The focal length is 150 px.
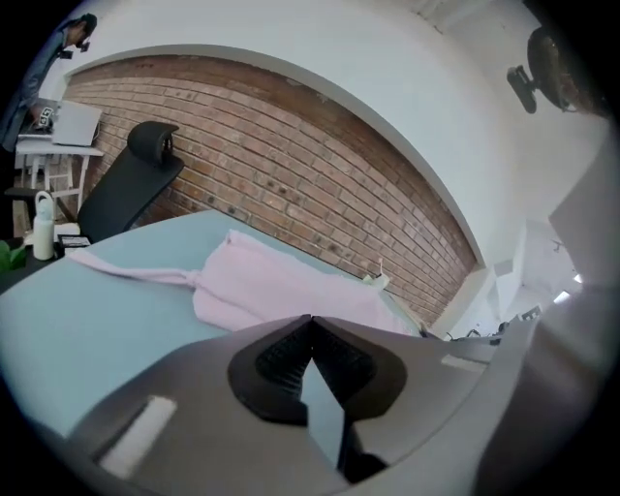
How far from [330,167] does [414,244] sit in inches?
26.91

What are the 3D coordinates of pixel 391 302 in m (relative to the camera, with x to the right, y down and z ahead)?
(0.442, 0.304, 0.693)

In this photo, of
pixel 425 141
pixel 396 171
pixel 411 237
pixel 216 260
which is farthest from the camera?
pixel 411 237

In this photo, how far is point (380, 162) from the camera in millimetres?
618

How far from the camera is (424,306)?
103.1cm

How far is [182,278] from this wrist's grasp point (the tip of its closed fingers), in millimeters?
193

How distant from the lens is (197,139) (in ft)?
1.540

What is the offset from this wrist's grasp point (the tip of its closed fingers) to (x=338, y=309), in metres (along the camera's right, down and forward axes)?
(0.068, 0.111, 0.246)

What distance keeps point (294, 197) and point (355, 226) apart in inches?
12.71

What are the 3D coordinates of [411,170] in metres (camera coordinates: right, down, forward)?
(0.555, -0.409, 0.650)

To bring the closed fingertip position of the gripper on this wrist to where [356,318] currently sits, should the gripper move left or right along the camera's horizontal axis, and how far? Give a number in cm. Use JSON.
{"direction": "right", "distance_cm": 12.0}

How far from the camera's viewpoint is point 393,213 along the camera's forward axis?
2.339ft

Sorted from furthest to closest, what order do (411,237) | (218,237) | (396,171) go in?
(411,237)
(396,171)
(218,237)

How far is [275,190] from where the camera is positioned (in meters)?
0.600

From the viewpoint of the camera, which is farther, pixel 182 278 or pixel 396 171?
pixel 396 171

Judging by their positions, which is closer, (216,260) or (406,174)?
(216,260)

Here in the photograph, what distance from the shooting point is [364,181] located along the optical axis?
641 millimetres

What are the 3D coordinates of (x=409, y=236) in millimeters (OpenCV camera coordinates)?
(599, -55, 775)

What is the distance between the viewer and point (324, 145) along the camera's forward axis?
56.7cm

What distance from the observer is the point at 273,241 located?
2.038ft

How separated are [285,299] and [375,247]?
63.9 centimetres

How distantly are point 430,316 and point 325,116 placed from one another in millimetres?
1791

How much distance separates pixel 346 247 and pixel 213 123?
86.3cm

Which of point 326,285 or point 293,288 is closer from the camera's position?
point 293,288

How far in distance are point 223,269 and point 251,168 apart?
1.604 ft

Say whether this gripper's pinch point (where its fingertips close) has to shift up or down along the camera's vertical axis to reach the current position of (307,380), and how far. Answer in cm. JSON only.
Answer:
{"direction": "down", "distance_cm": 12.9}

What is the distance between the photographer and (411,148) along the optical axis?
501mm
